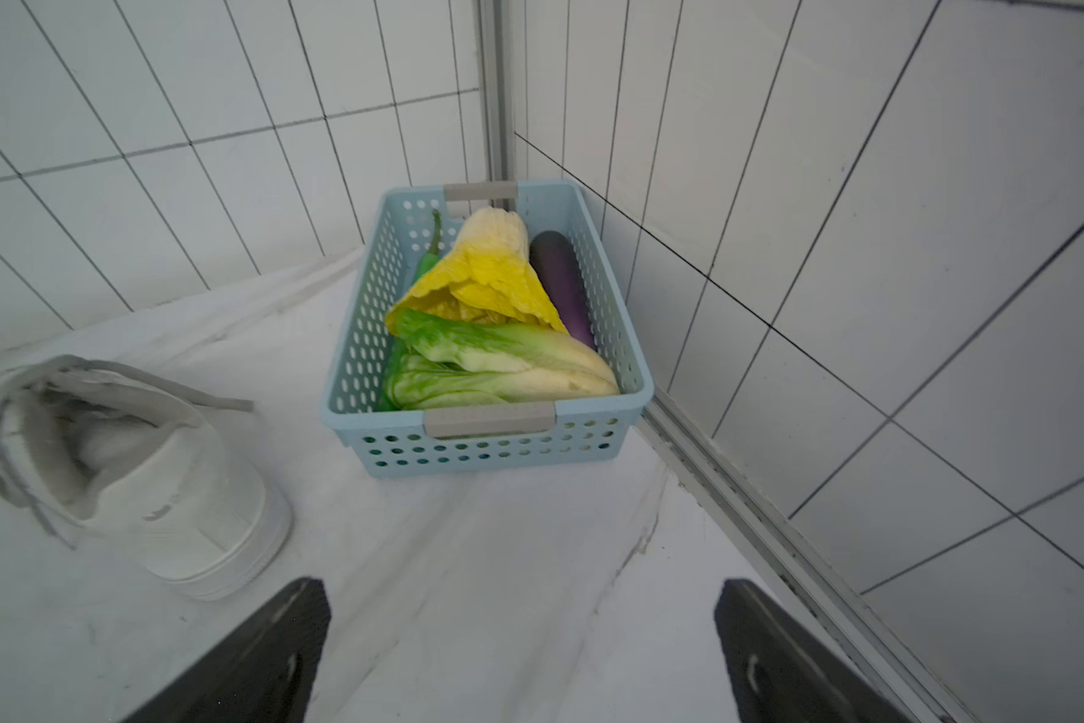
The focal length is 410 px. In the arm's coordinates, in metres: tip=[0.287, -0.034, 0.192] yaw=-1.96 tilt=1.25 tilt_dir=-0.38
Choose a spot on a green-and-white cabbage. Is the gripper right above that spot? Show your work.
Green-and-white cabbage: at (510, 368)
Going straight down, the gripper lands at: (530, 718)
Offset right in the image ≈ -0.011 m
Offset up in the image ≈ 0.162 m
Image right, in the arm's axes = (cos(yaw), sin(yaw)) = (cos(-1.96), sin(-1.96)) = (-0.379, -0.925)
Image up, in the arm's axes = (-sin(yaw), cos(yaw)) = (0.925, -0.379)
Move = offset right * image right + offset up * image up = -0.011 * (-0.379, -0.925) + 0.162 * (0.925, -0.379) = (0.154, -0.051) m
Target = tip + move = (0.287, -0.034) + (0.154, -0.051) = (0.441, -0.085) m
Distance to move = sqrt(0.154^2 + (-0.051)^2) = 0.162 m
Lined up (within 0.02 m)? 0.162 >= 0.02, so no
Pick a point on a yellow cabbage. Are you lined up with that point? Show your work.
Yellow cabbage: at (490, 272)
Going straight down, the gripper lands at: (530, 718)
Offset right in the image ≈ -0.028 m
Offset up in the image ≈ 0.242 m
Image right, in the arm's axes = (cos(yaw), sin(yaw)) = (cos(-1.96), sin(-1.96)) = (-0.379, -0.925)
Image up, in the arm's axes = (-sin(yaw), cos(yaw)) = (0.925, -0.379)
Move = offset right * image right + offset up * image up = -0.028 * (-0.379, -0.925) + 0.242 * (0.925, -0.379) = (0.234, -0.066) m
Target = tip + move = (0.287, -0.034) + (0.234, -0.066) = (0.521, -0.100) m
Distance to move = sqrt(0.234^2 + (-0.066)^2) = 0.243 m
Lined up (within 0.02 m)? 0.243 >= 0.02, so no
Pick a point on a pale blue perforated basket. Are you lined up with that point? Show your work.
Pale blue perforated basket: at (490, 447)
Going straight down, the gripper lands at: (530, 718)
Offset right in the image ≈ -0.026 m
Offset up in the image ≈ 0.132 m
Image right, in the arm's axes = (cos(yaw), sin(yaw)) = (cos(-1.96), sin(-1.96)) = (-0.379, -0.925)
Image up, in the arm's axes = (-sin(yaw), cos(yaw)) = (0.925, -0.379)
Move = offset right * image right + offset up * image up = -0.026 * (-0.379, -0.925) + 0.132 * (0.925, -0.379) = (0.132, -0.026) m
Target = tip + move = (0.287, -0.034) + (0.132, -0.026) = (0.419, -0.060) m
Distance to move = sqrt(0.132^2 + (-0.026)^2) = 0.135 m
Lined up (within 0.02 m)? 0.135 >= 0.02, so no
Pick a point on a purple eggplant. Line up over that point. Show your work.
Purple eggplant: at (561, 279)
Going straight down, the gripper lands at: (530, 718)
Offset right in the image ≈ 0.033 m
Offset up in the image ≈ 0.307 m
Image right, in the arm's axes = (cos(yaw), sin(yaw)) = (cos(-1.96), sin(-1.96)) = (-0.379, -0.925)
Image up, in the arm's axes = (-sin(yaw), cos(yaw)) = (0.925, -0.379)
Move = offset right * image right + offset up * image up = 0.033 * (-0.379, -0.925) + 0.307 * (0.925, -0.379) = (0.271, -0.147) m
Target = tip + move = (0.287, -0.034) + (0.271, -0.147) = (0.558, -0.181) m
Distance to move = sqrt(0.271^2 + (-0.147)^2) = 0.308 m
Lined up to begin with (within 0.02 m)? 0.308 >= 0.02, so no
